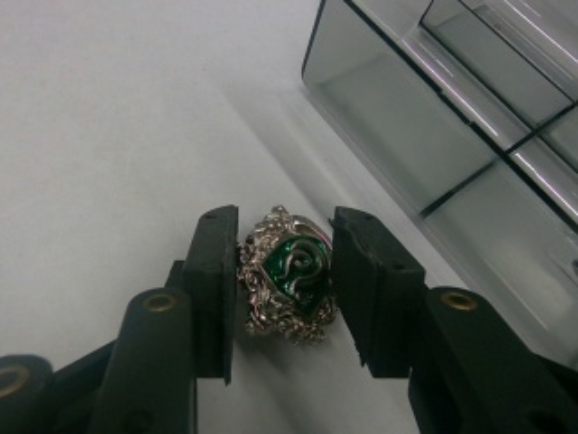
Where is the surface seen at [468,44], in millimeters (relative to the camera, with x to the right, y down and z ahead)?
(74, -72, 170)

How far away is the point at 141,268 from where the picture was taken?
0.108 meters

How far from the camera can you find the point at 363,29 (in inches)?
3.91

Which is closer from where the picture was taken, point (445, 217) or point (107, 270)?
point (107, 270)

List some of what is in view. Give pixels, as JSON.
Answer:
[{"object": "clear grey compartment box", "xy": [501, 116]}, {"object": "silver ring", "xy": [288, 275]}]

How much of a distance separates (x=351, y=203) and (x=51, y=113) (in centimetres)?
10.3

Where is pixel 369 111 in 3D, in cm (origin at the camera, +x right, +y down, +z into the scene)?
(2.3, -3.1, 11.6)

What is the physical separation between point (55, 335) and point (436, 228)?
4.60 inches

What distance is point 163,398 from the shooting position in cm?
4.6

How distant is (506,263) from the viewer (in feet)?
0.433

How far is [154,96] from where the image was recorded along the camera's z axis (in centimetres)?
13.2

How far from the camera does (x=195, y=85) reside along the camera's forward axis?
13.7cm

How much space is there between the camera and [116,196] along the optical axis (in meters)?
0.115

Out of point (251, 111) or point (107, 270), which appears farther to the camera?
point (251, 111)

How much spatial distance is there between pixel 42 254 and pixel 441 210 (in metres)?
0.123

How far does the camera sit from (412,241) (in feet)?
0.424

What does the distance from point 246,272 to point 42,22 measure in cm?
12.5

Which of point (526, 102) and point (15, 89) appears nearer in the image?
point (15, 89)
